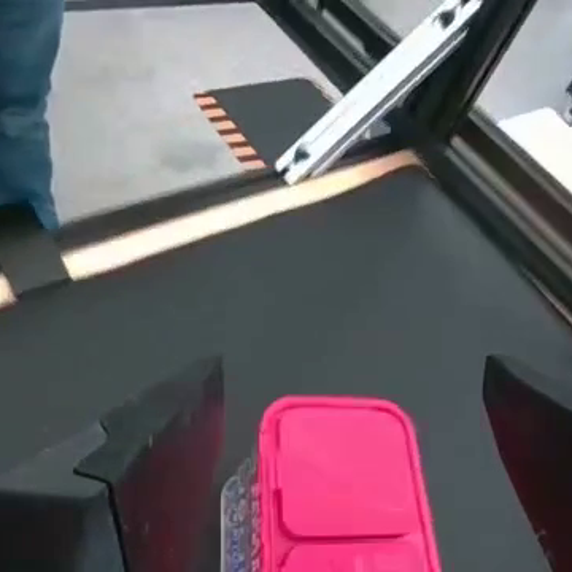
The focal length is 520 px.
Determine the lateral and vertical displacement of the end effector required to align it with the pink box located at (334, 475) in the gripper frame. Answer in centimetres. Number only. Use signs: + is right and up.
-0.3, -3.9
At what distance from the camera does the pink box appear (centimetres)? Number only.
13.7
